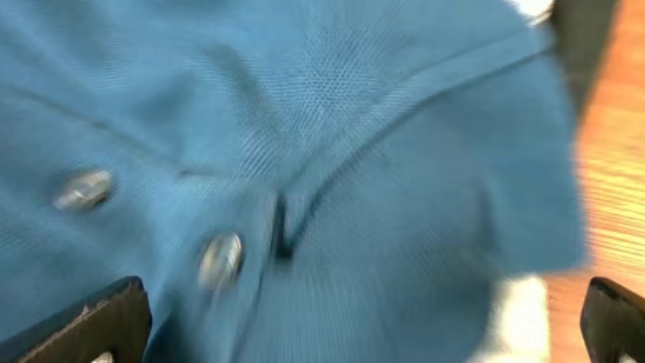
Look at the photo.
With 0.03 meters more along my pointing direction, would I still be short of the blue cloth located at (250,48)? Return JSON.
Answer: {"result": true}
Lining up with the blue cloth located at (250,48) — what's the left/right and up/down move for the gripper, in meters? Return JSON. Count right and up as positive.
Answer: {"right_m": -0.034, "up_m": 0.039}
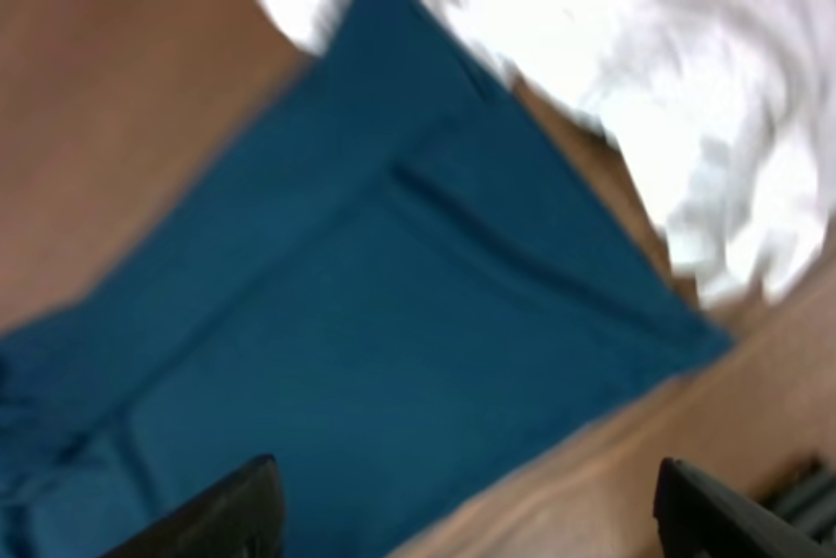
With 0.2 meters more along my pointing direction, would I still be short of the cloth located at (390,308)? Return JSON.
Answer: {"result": true}
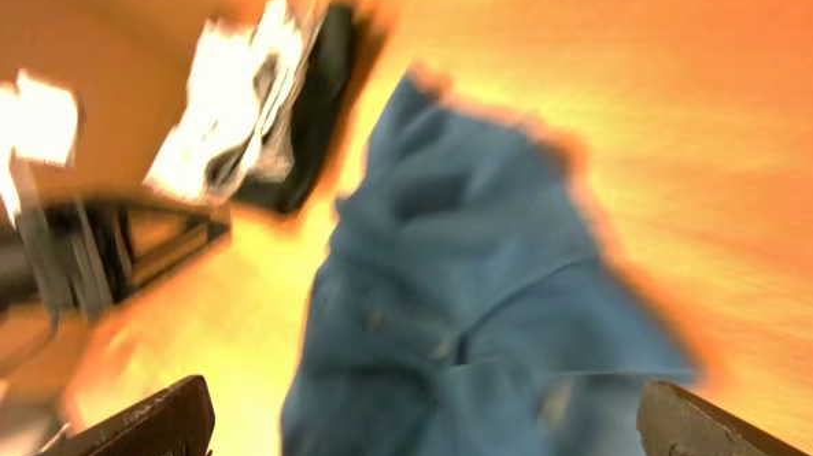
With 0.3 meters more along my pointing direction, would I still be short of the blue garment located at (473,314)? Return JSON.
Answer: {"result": false}
